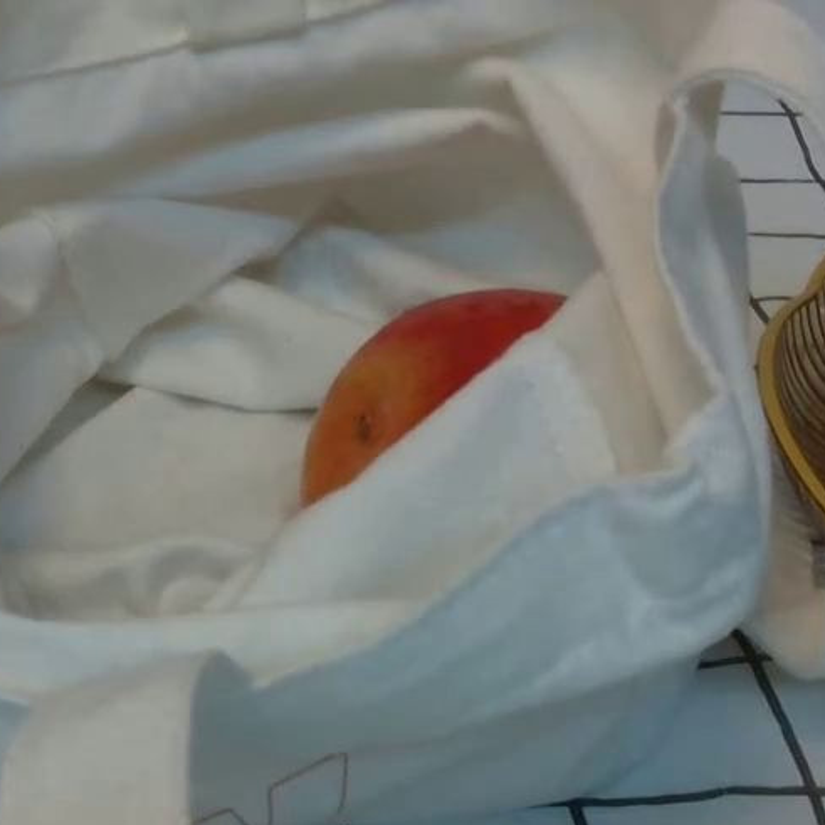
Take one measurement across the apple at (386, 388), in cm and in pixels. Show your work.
True size ≈ 5.5 cm
Opposite edges: (302, 457), (508, 289)
Size in the image = sqrt((508 - 302)^2 + (457 - 289)^2) = 266 px
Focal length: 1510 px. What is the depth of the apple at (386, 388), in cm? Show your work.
Depth = focal length * true size / size in the image = 1510 * 5.5 / 266 = 31.2 cm
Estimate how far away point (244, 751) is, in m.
0.240
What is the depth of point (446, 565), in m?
0.250
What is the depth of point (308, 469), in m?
0.326
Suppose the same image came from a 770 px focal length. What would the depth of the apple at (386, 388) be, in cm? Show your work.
Depth = focal length * true size / size in the image = 770 * 5.5 / 266 = 15.9 cm
